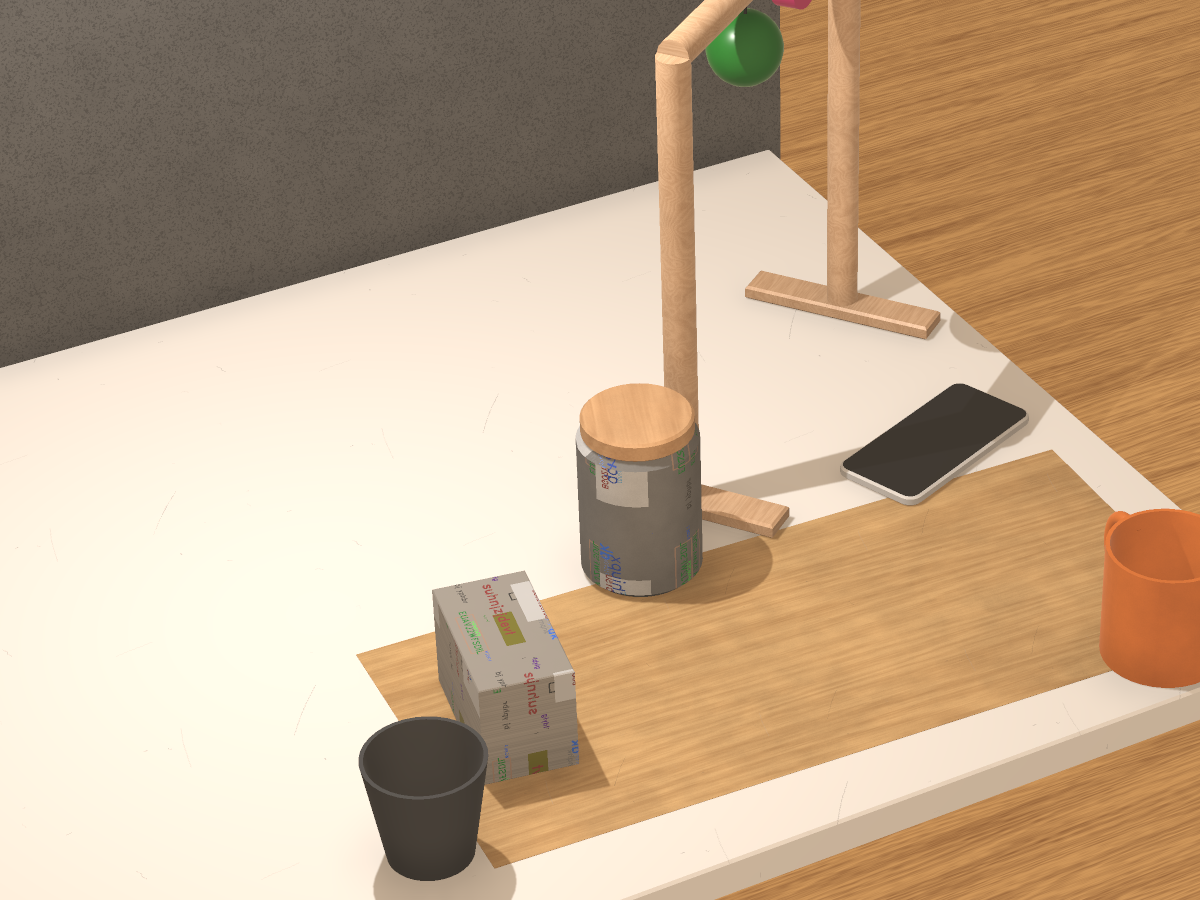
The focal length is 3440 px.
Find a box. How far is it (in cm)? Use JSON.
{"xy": [507, 674], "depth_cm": 229.3}
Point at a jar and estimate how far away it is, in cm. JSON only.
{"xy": [639, 490], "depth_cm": 243.3}
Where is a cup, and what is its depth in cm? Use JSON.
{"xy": [426, 794], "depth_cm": 228.1}
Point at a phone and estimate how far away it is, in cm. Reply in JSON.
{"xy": [934, 444], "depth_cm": 262.7}
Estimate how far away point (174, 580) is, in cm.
253.0
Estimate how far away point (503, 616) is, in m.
2.346
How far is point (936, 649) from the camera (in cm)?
243.1
